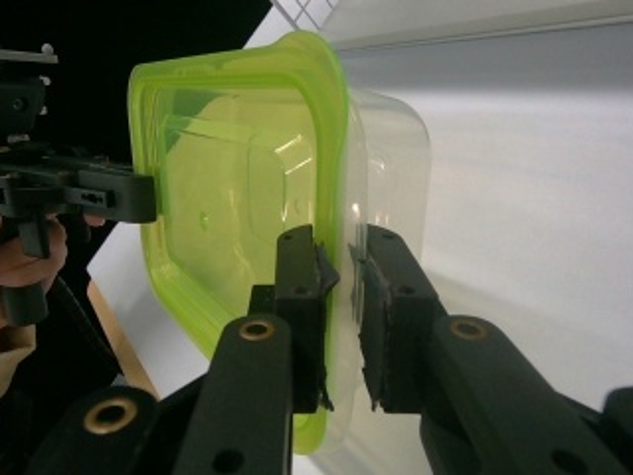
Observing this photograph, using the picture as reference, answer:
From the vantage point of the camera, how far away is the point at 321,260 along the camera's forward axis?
0.317ft

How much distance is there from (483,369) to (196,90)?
0.17 meters

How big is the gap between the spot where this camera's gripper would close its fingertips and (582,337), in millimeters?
104

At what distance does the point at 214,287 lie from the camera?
8.49 inches

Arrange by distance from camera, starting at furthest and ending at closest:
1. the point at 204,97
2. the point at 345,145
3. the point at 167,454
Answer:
the point at 204,97
the point at 345,145
the point at 167,454

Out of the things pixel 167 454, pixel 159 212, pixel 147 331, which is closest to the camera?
pixel 167 454

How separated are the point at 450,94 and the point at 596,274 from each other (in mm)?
140

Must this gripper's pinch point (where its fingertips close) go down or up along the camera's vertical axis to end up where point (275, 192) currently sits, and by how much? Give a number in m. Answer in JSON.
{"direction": "up", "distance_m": 0.024}

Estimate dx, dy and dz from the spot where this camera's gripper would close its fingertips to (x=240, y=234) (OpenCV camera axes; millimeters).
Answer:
(-39, -8, 80)

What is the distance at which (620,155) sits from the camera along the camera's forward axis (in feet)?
0.59

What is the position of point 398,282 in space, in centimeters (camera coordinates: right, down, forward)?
(1.5, 0.8, 8.0)

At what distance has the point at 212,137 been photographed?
192mm

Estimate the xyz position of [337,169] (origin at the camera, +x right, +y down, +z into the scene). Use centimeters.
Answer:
(0.5, -1.5, 9.7)

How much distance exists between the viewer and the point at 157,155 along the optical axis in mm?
224

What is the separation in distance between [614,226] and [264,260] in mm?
139

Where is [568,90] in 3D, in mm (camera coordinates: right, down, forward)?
(120, -71, 209)

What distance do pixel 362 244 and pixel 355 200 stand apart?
1.0cm

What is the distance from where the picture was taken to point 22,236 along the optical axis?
8.81 inches

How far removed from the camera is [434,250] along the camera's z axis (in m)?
0.21

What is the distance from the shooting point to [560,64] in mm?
218

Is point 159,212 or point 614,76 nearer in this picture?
point 614,76

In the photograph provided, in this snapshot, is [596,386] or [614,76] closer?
[596,386]

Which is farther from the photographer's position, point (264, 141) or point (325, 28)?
point (325, 28)

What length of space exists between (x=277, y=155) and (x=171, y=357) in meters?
0.20

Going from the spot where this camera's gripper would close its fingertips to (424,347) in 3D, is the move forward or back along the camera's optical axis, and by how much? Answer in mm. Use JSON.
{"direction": "back", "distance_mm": 40}

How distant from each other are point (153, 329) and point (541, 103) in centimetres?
30.7

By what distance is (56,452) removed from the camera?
0.153ft
